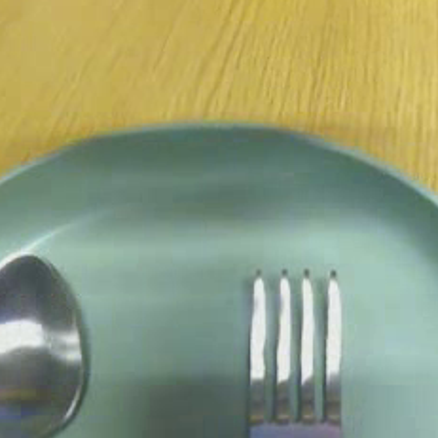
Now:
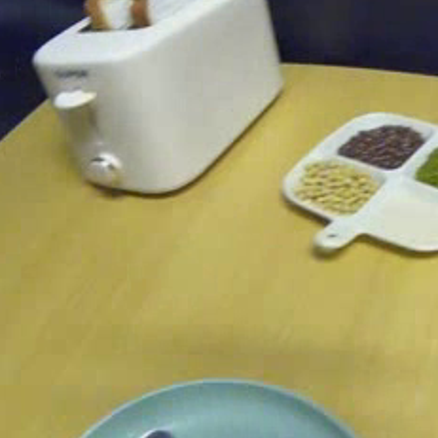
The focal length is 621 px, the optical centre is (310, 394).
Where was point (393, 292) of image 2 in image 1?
[369, 14]
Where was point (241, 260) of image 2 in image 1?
[114, 9]
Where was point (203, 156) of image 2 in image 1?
out of view
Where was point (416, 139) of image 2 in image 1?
out of view
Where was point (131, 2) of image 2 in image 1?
out of view
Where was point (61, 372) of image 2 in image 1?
out of view
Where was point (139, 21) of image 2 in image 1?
out of view
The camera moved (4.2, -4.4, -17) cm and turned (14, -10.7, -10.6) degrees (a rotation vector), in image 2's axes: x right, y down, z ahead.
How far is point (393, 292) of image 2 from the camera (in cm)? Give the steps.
In image 1: (369, 14)
Lens distortion: too large to triangulate
Depth ~ 42.8 cm
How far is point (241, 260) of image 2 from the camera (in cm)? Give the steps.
In image 1: (114, 9)
Lens distortion: too large to triangulate
Depth ~ 46.8 cm
